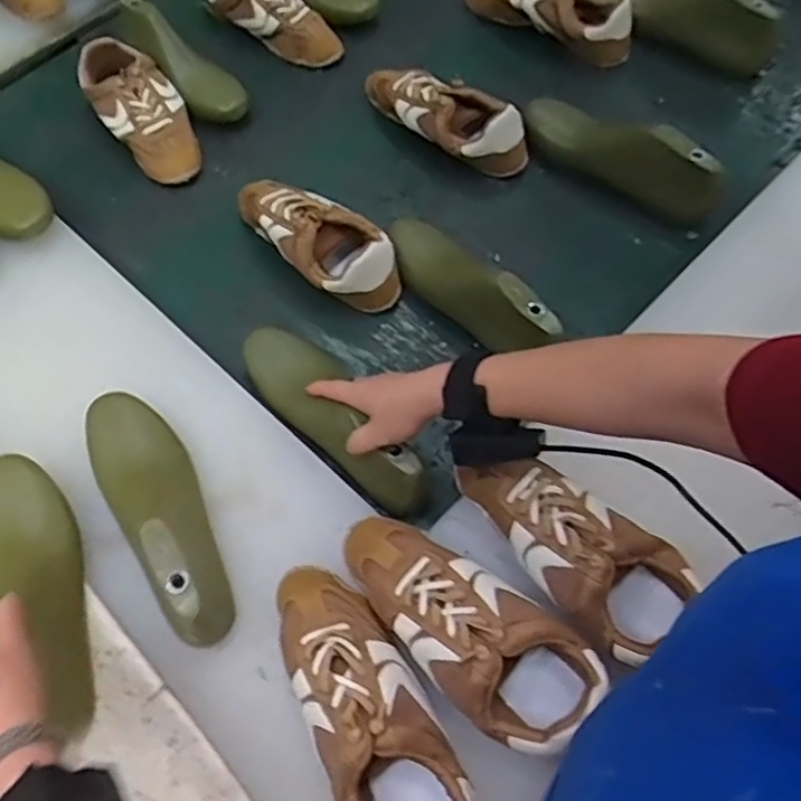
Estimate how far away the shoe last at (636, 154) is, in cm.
82.9
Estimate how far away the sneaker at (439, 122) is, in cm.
86.5
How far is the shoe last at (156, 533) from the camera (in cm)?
58.9
